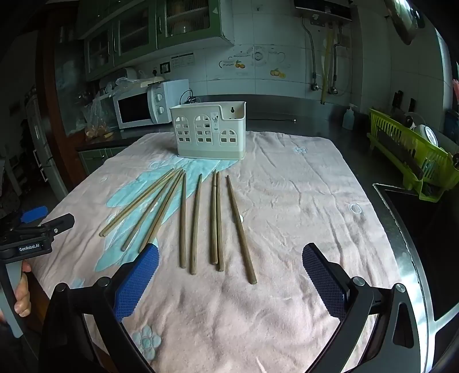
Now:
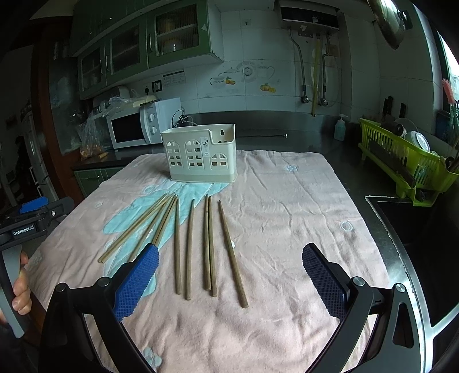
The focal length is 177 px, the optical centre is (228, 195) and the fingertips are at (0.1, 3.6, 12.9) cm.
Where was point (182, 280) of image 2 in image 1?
[187, 254]
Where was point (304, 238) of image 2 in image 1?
[314, 216]
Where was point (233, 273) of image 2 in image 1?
[241, 248]
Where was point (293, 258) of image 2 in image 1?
[304, 235]
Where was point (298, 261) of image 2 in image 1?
[308, 238]
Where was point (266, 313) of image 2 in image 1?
[276, 290]
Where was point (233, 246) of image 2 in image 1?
[242, 220]
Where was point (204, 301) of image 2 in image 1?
[210, 276]
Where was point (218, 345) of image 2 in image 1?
[223, 324]
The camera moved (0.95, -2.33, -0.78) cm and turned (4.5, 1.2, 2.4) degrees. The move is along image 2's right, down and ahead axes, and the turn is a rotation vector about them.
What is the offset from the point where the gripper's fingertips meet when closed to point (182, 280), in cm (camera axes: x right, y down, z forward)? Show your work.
In image 1: (187, 254)
Lens distortion: too large to triangulate
Depth by eye ≈ 23.1 cm
Right of the camera ≈ -6.8 cm
Down from the camera ≈ 12.5 cm
From the fingertips = (right, down, depth) - fingertips = (-6.8, 12.5, 23.1) - (0.1, 3.6, 12.9) = (-6.9, 8.9, 10.2) cm
Would closing now pinch that exact spot? no
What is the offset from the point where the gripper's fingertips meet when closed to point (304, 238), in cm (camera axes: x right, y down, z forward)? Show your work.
In image 1: (314, 216)
Lens distortion: too large to triangulate
Depth by eye ≈ 28.2 cm
Right of the camera ≈ 13.2 cm
Down from the camera ≈ 7.4 cm
From the fingertips = (right, down, depth) - fingertips = (13.2, 7.4, 28.2) - (0.1, 3.6, 12.9) = (13.1, 3.8, 15.3) cm
Would closing now pinch that exact spot? no
